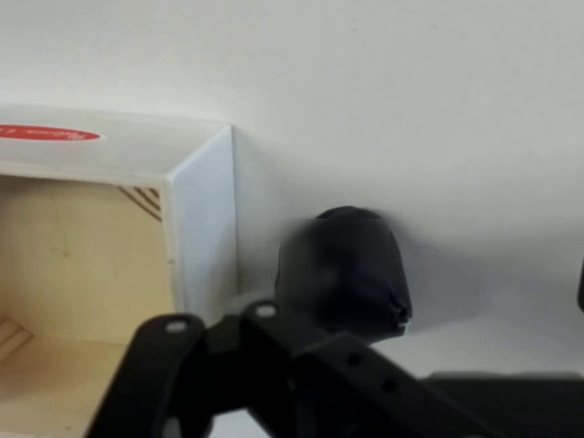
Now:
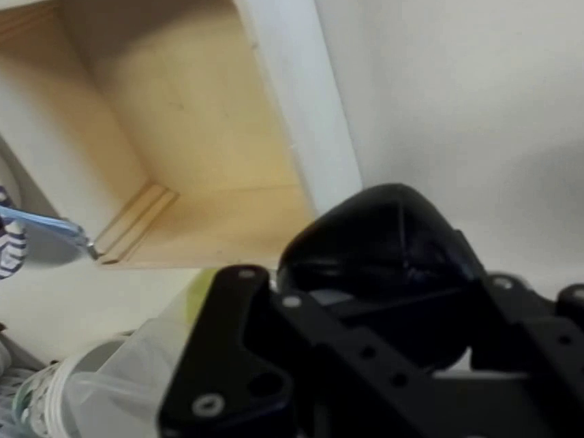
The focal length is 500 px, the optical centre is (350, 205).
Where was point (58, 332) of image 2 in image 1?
out of view
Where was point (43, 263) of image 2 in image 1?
out of view
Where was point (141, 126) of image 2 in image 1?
[11, 262]
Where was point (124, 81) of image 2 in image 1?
[7, 217]
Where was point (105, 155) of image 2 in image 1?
out of view
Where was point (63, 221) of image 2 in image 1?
out of view
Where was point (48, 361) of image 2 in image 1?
out of view
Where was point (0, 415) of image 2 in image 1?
out of view
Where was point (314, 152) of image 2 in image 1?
hidden
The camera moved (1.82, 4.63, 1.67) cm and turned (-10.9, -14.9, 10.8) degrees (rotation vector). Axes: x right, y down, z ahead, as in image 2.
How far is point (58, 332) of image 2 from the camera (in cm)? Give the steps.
Match in image 1: out of view, so can't triangulate
Depth ≈ 43.9 cm
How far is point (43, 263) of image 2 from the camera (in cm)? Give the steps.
Match in image 1: out of view, so can't triangulate
Depth ≈ 37.9 cm
